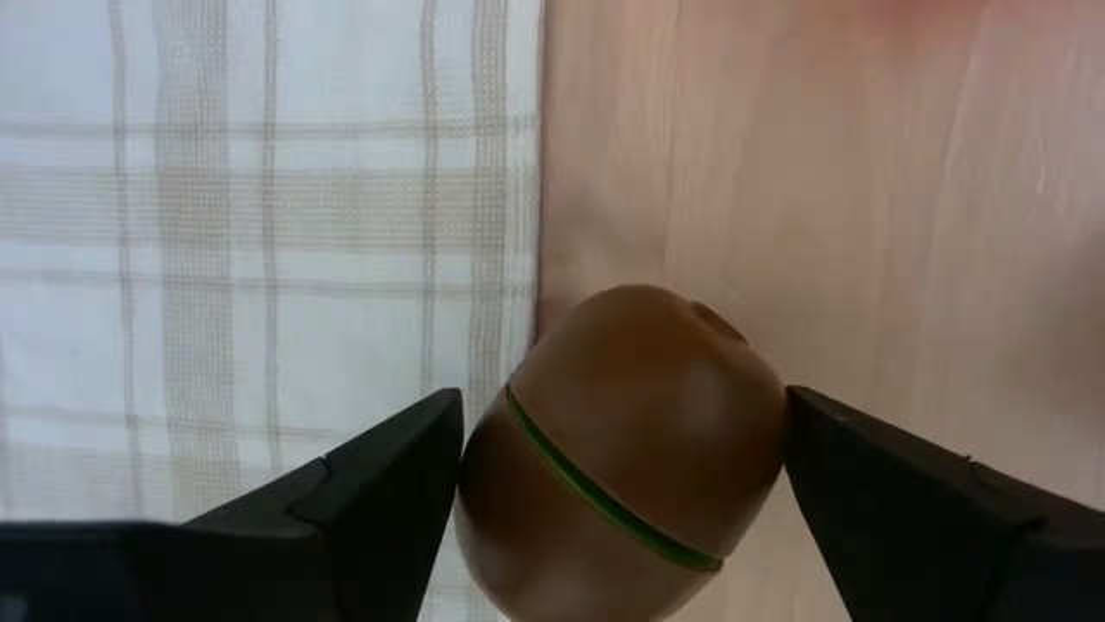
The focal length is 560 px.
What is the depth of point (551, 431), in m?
0.09
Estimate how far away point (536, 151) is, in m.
0.11
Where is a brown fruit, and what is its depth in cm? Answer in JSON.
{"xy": [624, 455], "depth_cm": 8.2}
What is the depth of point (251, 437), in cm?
12.7
